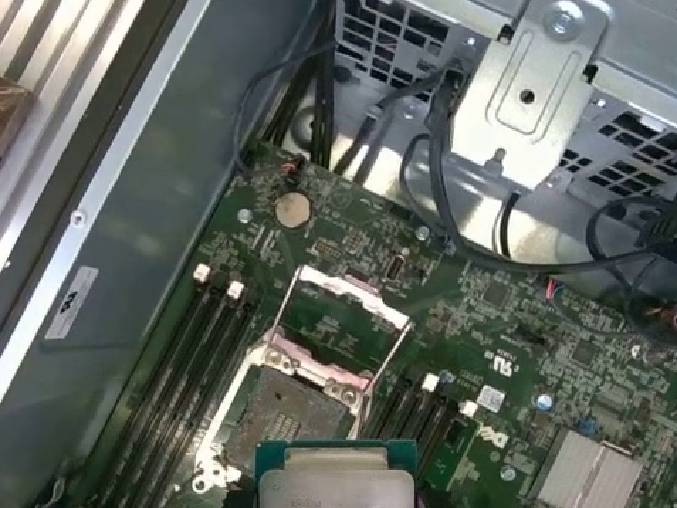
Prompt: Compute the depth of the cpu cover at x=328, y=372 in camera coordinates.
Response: roughly 300 millimeters

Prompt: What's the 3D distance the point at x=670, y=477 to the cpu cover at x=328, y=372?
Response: roughly 197 millimeters

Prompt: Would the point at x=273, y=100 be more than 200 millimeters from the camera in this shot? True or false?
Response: true

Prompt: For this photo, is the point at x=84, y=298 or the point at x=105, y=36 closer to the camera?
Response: the point at x=84, y=298

